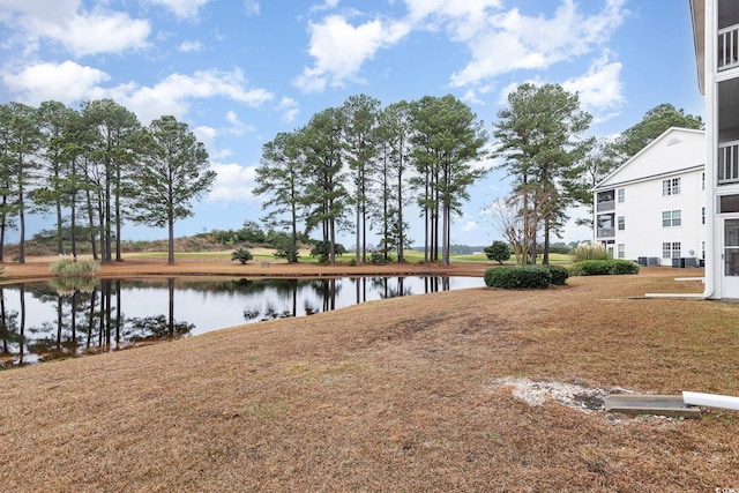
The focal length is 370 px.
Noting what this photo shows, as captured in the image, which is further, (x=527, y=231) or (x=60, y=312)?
(x=527, y=231)

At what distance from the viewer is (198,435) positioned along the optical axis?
3.00 m

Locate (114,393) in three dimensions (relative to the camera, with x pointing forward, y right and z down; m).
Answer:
(4.09, -2.83, 1.63)

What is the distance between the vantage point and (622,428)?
2.85 meters

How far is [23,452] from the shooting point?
2.88m

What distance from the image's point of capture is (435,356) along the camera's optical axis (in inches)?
196

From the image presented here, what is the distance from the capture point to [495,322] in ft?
22.1

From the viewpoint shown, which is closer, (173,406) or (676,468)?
(676,468)

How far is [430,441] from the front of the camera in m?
2.77

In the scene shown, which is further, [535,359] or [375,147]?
[375,147]

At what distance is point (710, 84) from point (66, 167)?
38549 mm

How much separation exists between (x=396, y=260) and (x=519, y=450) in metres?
30.9

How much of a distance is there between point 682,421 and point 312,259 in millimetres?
35305

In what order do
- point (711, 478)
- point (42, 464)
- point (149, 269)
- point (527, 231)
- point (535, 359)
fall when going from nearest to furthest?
1. point (711, 478)
2. point (42, 464)
3. point (535, 359)
4. point (527, 231)
5. point (149, 269)

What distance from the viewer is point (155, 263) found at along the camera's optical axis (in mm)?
30109

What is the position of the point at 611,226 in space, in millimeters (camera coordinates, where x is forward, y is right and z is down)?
(27844, 18330, -1487)

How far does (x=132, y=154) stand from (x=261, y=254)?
15.7 metres

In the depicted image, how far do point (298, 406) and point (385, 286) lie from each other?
15.4 m

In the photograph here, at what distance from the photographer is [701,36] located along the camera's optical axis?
398 inches

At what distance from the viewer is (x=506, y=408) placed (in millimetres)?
3252

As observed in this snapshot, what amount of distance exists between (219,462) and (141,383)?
2399 mm

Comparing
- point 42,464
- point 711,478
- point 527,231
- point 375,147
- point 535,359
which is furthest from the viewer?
point 375,147

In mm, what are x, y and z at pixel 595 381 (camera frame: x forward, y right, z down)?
(3818, 2346, 1404)
